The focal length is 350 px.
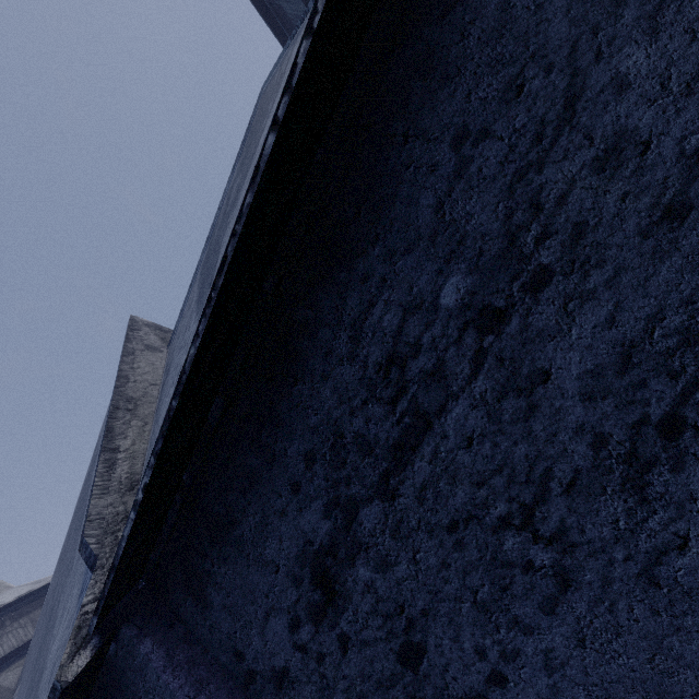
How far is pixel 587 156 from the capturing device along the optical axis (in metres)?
1.85

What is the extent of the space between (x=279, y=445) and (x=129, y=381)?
4959mm

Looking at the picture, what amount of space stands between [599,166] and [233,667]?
439 centimetres

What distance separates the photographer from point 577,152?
187 cm

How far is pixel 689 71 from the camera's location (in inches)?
66.3

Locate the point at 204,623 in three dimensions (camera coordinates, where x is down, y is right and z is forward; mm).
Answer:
(2358, -1247, 3012)

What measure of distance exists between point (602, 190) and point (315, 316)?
181 cm

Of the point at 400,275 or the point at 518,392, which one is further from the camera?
the point at 400,275

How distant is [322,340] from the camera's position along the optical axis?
250 cm

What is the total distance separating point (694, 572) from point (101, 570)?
14.4 ft

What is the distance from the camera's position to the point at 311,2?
12.6 ft

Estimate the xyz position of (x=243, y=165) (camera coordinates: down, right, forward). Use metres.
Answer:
(-2.91, -1.68, 5.52)

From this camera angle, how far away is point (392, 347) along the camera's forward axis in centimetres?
230

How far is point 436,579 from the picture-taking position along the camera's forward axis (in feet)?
7.29

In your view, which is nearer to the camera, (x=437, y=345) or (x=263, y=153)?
(x=263, y=153)

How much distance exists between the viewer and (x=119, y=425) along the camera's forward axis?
512 centimetres

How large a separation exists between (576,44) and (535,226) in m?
0.96

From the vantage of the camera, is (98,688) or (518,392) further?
(98,688)

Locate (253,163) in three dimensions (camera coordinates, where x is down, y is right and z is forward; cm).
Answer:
(-223, -115, 419)

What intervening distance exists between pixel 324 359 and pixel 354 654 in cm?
209

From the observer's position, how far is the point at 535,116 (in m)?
1.94
